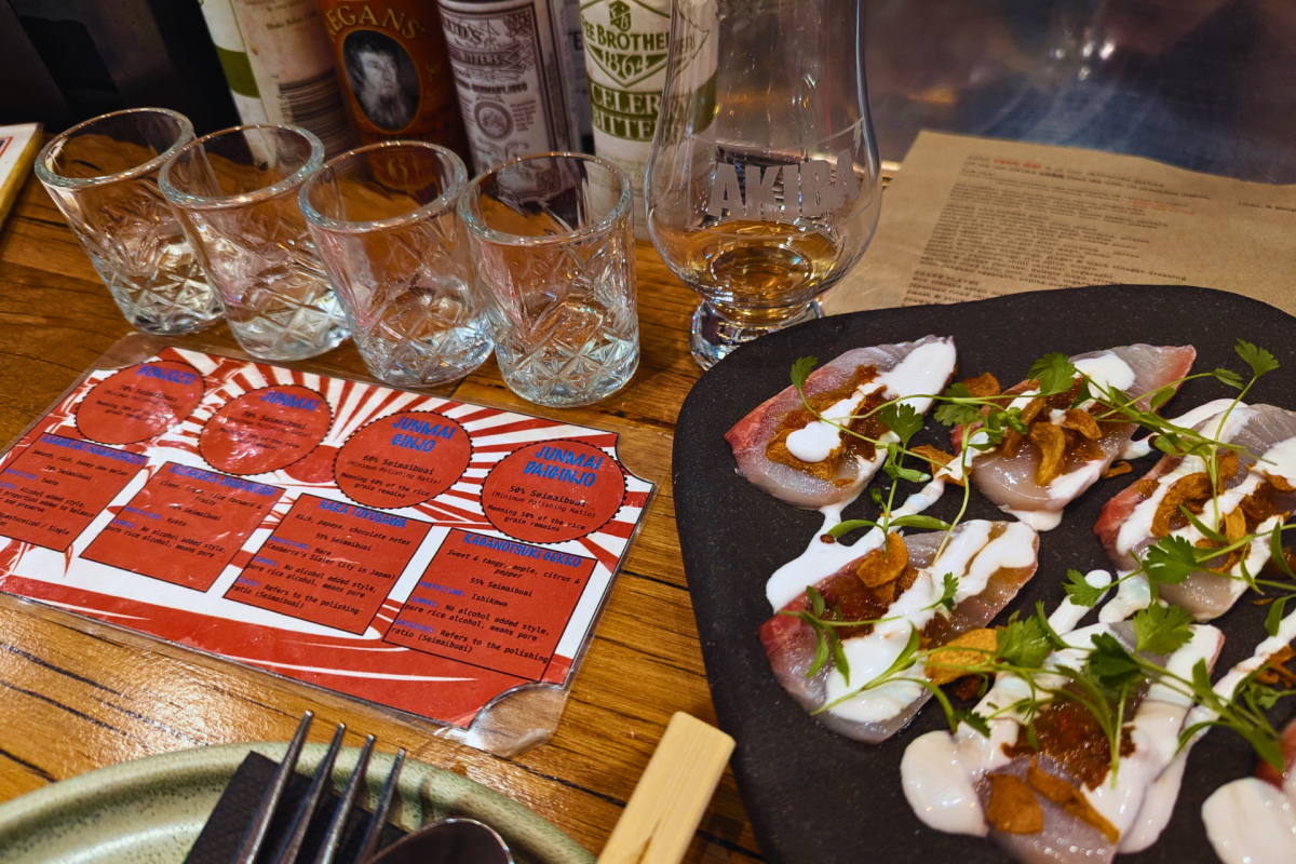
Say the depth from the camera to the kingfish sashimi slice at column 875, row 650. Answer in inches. 8.3 in
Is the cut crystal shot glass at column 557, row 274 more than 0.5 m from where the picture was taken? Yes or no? no
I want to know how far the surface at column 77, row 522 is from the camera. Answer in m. 0.266 m
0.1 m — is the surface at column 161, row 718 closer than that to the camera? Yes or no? no
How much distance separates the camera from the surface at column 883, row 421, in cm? 24.9 cm
